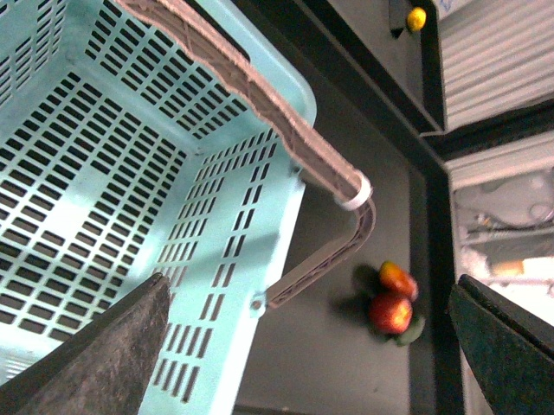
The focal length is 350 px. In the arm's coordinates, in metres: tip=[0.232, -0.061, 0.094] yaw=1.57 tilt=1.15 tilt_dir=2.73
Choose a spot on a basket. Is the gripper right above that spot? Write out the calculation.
Basket: pixel (141, 170)
Where the gripper would land: (40, 346)
Error right in the picture ≈ 0.047 m
Error up in the picture ≈ 0.205 m
Picture right, in the arm's axes = (cos(yaw), sin(yaw)) = (cos(1.57), sin(1.57)) = (0.001, 1.000)
Picture up, in the arm's axes = (-sin(yaw), cos(yaw)) = (-1.000, 0.001)
Move = error right · picture right + error up · picture up = 0.047 · (0.001, 1.000) + 0.205 · (-1.000, 0.001) = (-0.205, 0.047) m
Goal = tip + move = (0.232, -0.061) + (-0.205, 0.047) = (0.027, -0.014) m
Length of the move = √((-0.205)² + 0.047²) = 0.210 m
Lined up (within 0.02 m)? 0.210 ≥ 0.02, so no
